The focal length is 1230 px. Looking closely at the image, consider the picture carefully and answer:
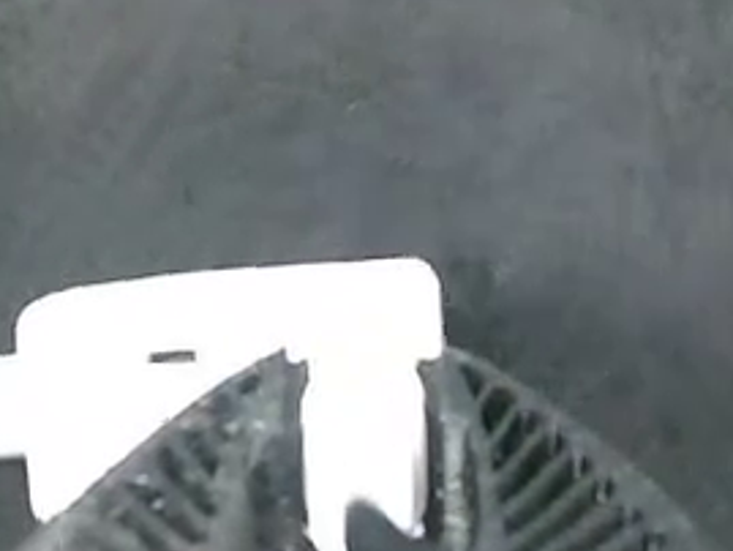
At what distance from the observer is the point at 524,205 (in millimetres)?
161

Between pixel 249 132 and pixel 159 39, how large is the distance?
1.7 cm

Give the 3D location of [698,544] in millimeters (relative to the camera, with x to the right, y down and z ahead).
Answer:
(27, 21, 98)

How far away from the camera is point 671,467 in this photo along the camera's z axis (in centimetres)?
15.8

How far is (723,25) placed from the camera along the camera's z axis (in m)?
0.159

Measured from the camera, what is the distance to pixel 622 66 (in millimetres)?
160

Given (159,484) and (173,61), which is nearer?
(159,484)

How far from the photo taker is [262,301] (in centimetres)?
13.8

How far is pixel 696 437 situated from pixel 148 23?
0.091m

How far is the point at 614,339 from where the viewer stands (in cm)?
15.9

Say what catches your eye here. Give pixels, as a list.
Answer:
- white corded block (189,372)

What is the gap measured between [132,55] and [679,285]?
0.258 ft

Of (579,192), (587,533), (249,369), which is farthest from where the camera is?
(579,192)

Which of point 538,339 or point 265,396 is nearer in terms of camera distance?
point 265,396

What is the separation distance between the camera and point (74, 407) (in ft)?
0.455

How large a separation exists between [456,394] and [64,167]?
0.071 meters

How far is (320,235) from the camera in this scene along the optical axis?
0.538 feet

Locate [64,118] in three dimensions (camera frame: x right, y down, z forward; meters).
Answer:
(-0.040, -0.021, 0.168)
